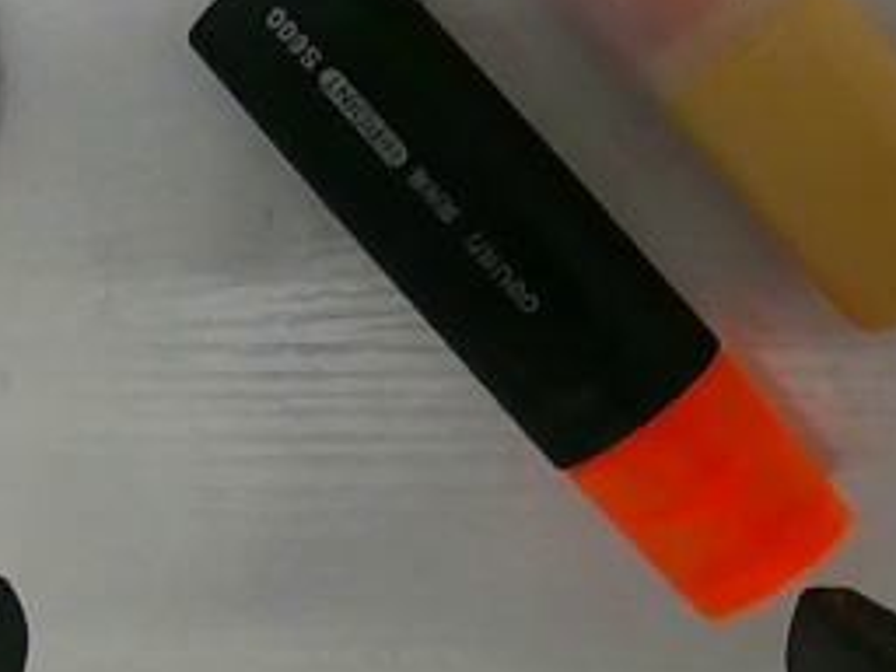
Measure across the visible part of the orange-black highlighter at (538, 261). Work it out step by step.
True size ≈ 2.6 cm
Edges: (446, 342), (601, 206)
Size in the image = sqrt((601 - 446)^2 + (342 - 206)^2) = 206 px
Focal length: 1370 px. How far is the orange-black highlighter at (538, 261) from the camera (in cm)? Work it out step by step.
Depth = focal length * true size / size in the image = 1370 * 2.6 / 206 = 17.3 cm
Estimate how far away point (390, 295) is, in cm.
18.5
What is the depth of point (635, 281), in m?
0.17
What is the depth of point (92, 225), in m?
0.18
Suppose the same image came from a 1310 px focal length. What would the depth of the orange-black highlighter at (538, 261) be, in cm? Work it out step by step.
Depth = focal length * true size / size in the image = 1310 * 2.6 / 206 = 16.5 cm
